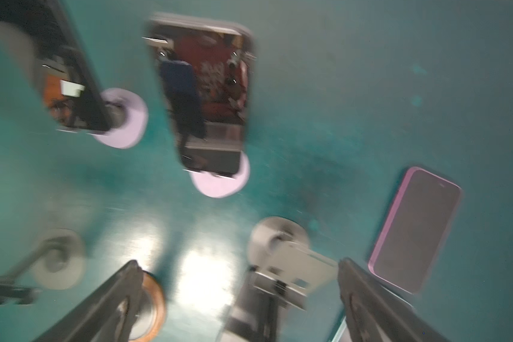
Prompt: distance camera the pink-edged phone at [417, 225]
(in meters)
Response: It's 0.276 m away.

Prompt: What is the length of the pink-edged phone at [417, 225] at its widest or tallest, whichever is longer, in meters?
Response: close to 0.153 m

